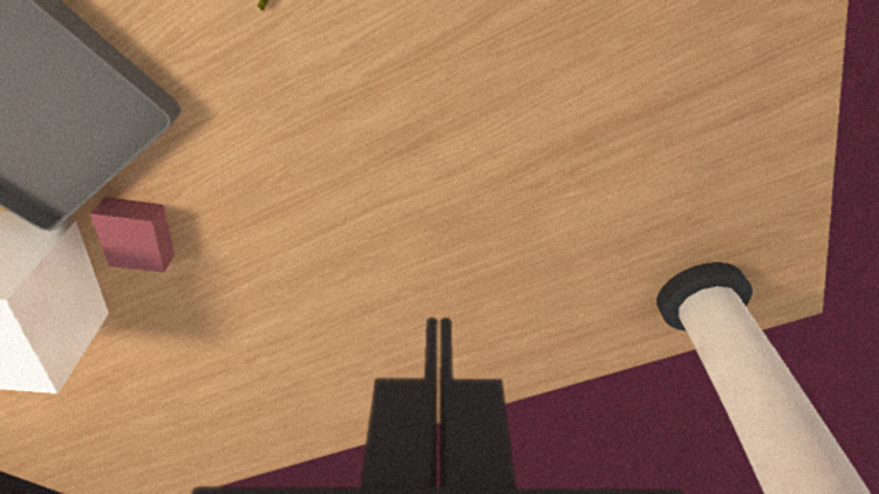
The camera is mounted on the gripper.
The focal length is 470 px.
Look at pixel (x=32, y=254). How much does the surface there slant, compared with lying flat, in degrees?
90

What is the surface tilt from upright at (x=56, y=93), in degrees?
90

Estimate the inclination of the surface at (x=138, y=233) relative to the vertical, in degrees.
90

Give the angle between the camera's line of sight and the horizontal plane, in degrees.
48

